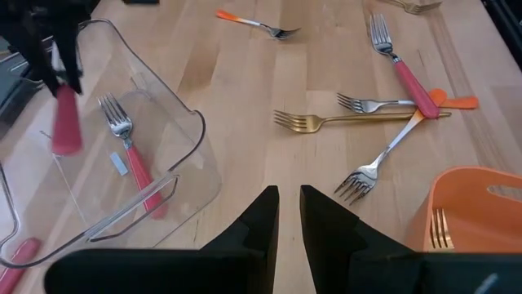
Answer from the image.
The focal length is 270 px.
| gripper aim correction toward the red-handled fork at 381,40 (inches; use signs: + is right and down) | +6.5, -3.0 |
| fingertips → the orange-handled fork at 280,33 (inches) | 15.1 |
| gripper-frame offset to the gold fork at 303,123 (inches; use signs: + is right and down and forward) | +1.5, +1.1, +8.9 |
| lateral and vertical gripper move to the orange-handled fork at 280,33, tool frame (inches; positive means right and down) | +0.6, -3.4 |
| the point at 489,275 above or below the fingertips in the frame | below |
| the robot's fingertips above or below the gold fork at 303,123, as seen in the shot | below |
